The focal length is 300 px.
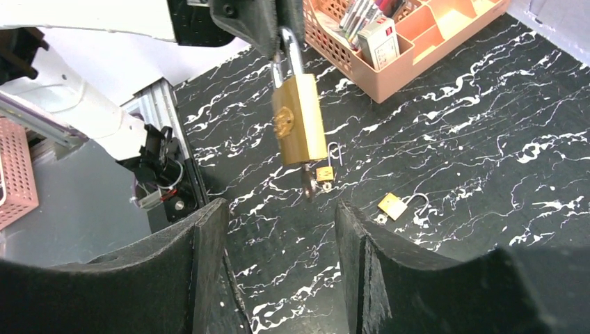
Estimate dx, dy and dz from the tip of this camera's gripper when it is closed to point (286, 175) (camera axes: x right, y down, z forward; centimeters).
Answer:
(-0.8, -0.8, 42.6)

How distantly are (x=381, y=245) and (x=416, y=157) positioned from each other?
47.5cm

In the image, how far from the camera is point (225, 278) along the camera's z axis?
52.3 centimetres

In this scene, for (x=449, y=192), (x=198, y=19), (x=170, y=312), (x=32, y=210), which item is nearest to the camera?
(x=170, y=312)

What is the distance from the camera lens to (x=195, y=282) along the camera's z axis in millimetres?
97

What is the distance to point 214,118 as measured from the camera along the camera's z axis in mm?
688

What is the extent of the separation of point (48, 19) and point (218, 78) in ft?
1.531

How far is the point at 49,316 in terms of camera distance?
0.044 m

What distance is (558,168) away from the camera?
45.2 centimetres

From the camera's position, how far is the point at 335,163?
0.558 m

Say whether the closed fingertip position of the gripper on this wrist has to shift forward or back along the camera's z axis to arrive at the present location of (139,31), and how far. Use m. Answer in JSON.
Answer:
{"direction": "forward", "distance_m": 0.148}

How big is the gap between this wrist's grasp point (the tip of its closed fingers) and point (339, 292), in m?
0.365

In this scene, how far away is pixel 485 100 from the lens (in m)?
0.529

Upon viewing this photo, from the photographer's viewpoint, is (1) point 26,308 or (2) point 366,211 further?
(2) point 366,211

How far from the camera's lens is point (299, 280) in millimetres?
487

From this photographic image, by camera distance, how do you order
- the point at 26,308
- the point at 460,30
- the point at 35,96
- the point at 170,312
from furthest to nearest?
the point at 460,30, the point at 35,96, the point at 170,312, the point at 26,308

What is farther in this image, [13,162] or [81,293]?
[13,162]

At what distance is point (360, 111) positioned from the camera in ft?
1.932

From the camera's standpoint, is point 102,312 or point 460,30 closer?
point 102,312

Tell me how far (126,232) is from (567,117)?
83.0 cm

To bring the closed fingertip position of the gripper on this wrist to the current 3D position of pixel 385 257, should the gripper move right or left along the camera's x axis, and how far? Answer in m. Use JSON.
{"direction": "right", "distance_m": 0.030}

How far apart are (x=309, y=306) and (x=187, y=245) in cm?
42.4

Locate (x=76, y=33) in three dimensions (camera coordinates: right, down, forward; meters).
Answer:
(-0.459, -0.286, 0.626)

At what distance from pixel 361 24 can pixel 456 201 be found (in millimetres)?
365

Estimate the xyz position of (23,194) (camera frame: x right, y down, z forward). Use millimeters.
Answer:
(-645, 58, 706)

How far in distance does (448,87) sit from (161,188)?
0.599 metres

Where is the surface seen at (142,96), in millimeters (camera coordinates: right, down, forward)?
(-405, -195, 792)
